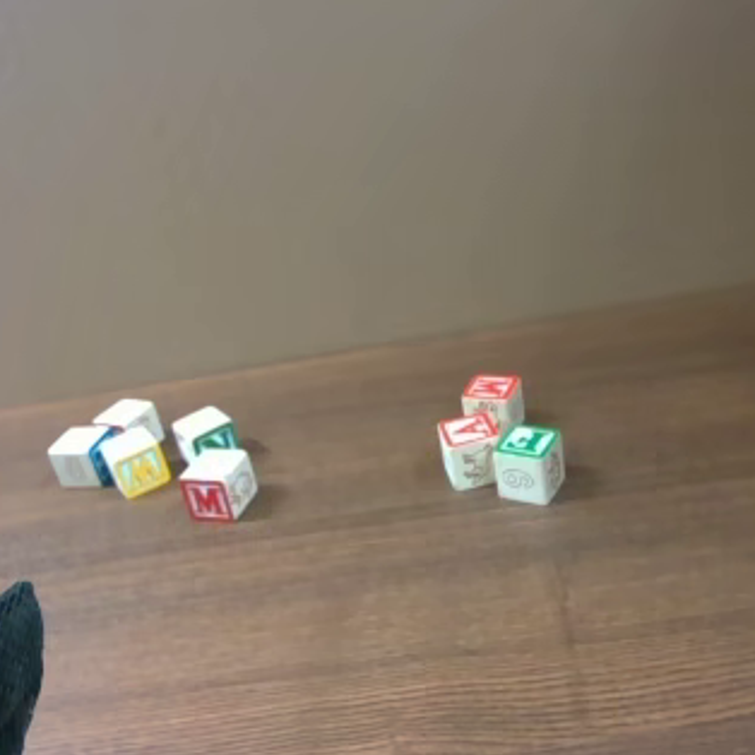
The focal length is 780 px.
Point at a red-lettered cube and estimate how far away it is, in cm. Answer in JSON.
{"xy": [491, 395], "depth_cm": 47.7}
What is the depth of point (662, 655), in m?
0.318
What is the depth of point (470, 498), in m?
0.437
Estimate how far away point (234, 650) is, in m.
0.358
